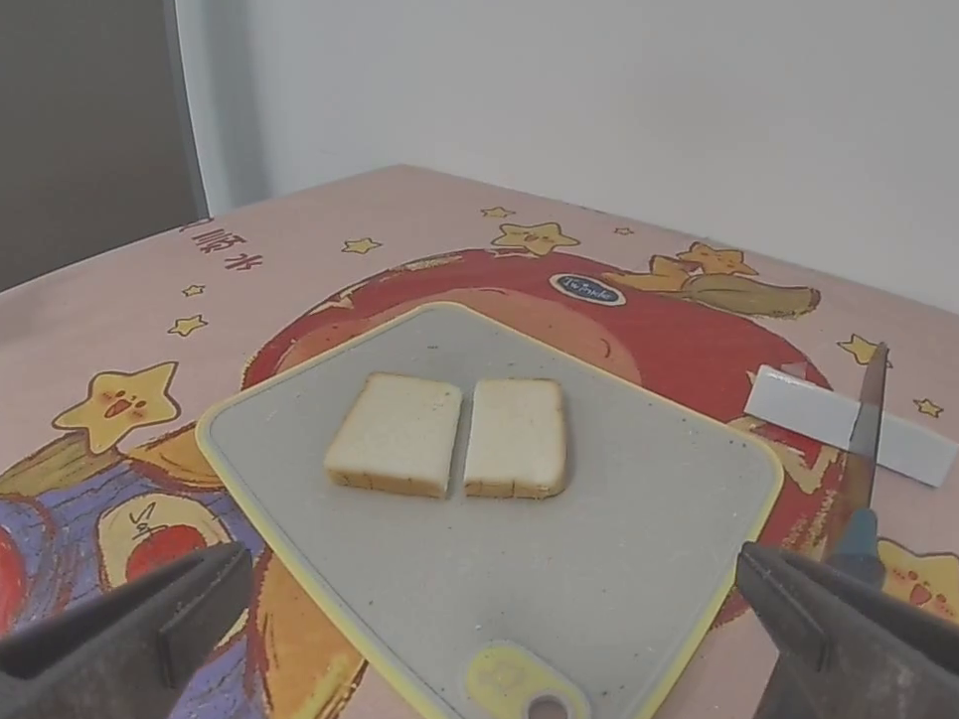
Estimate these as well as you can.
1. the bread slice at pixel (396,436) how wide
Roughly 0.06 m.
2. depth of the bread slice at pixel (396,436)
Roughly 0.24 m.
